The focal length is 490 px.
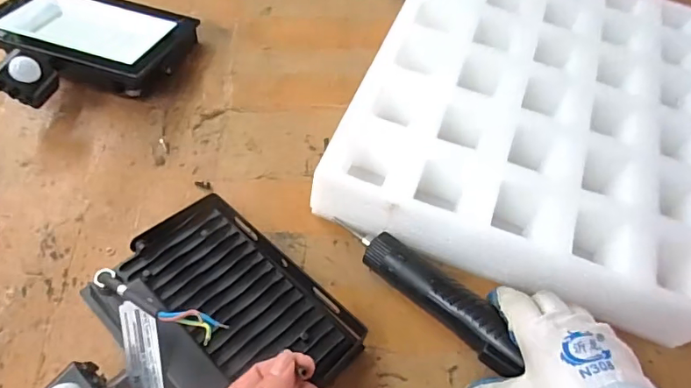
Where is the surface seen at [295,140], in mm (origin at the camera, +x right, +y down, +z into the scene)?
(-50, -53, 502)

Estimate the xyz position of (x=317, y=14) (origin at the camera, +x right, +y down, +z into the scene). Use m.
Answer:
(-0.036, -0.222, 0.633)

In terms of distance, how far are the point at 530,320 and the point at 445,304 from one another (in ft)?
0.226

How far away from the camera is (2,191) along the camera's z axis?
1.410 feet

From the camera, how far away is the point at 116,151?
0.467 metres

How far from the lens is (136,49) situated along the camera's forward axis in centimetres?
50.6

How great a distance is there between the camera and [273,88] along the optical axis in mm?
546

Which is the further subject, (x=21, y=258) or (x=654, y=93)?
(x=654, y=93)

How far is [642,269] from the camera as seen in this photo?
38.3cm

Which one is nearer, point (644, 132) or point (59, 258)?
point (59, 258)

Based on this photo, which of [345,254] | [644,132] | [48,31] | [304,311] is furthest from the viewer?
[48,31]

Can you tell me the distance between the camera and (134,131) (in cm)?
48.5

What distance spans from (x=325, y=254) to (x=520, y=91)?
0.242 m

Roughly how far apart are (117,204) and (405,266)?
0.846 feet

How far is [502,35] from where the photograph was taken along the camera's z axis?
1.737 feet

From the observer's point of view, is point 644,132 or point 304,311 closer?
point 304,311

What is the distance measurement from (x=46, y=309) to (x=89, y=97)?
0.234 meters

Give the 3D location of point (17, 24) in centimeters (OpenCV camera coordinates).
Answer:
(-33.9, -17.4, 52.1)

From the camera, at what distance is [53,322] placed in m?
0.365

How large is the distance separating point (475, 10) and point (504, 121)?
16.1 centimetres

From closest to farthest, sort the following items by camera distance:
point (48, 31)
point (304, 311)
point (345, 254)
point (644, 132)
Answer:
point (304, 311) < point (345, 254) < point (644, 132) < point (48, 31)

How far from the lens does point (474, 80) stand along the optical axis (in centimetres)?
48.8

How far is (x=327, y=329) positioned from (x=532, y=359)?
143 millimetres
